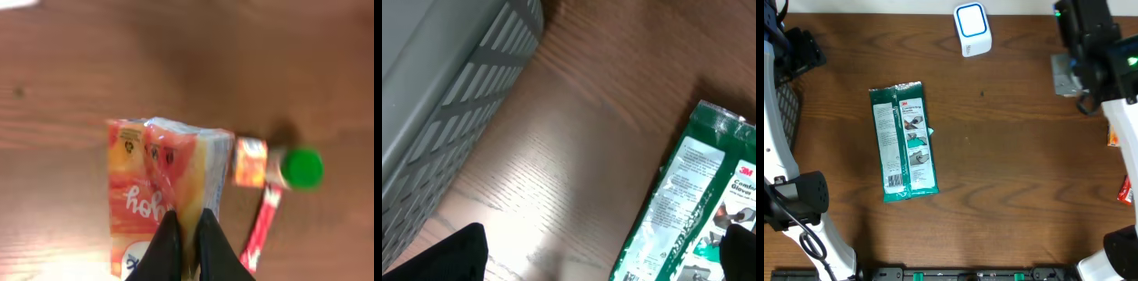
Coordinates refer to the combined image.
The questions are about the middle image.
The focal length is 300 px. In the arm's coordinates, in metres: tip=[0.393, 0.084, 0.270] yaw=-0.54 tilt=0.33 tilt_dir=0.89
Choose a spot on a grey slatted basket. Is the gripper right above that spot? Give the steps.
Grey slatted basket: at (417, 90)
Where the gripper would land: (590, 132)
Offset right in the picture ≈ -0.084 m
Offset up in the picture ≈ 0.047 m
Picture right, in the arm's axes = (cos(yaw), sin(yaw)) = (cos(-0.54), sin(-0.54)) = (0.858, -0.514)
Picture up, in the arm's axes = (-sin(yaw), cos(yaw)) = (0.514, 0.858)
Move = offset right × picture right + offset up × picture up = -0.084 × (0.858, -0.514) + 0.047 × (0.514, 0.858) = (-0.048, 0.084) m
Goal = tip + move = (0.393, 0.084) + (-0.048, 0.084) = (0.345, 0.168) m
Length of the move = √((-0.048)² + 0.084²) = 0.097 m
Lined up (within 0.02 m)? 0.097 ≥ 0.02, so no
